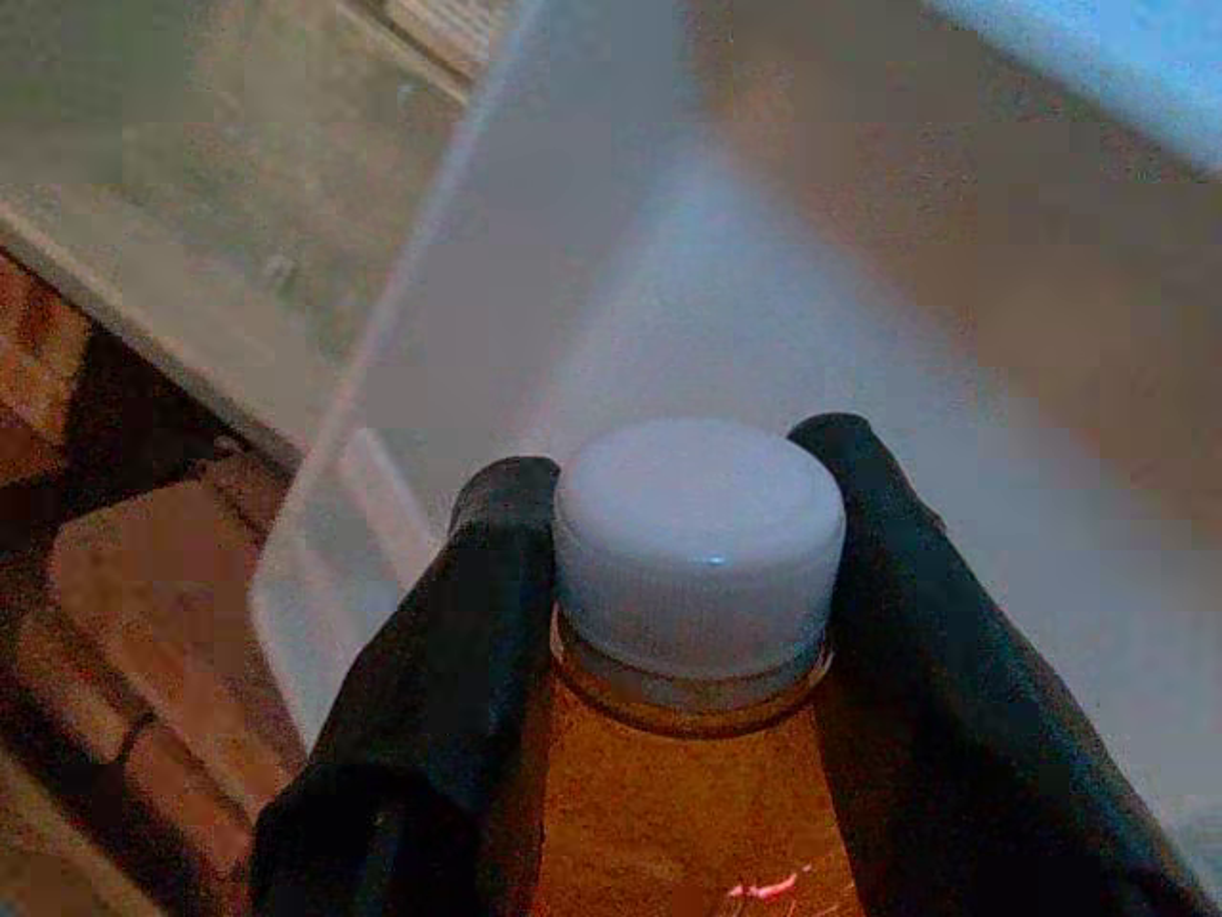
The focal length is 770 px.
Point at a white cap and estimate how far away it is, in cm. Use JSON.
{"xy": [697, 526], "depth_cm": 6.8}
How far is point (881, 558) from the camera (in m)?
0.07
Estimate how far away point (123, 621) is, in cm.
41.6
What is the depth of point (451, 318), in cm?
26.8
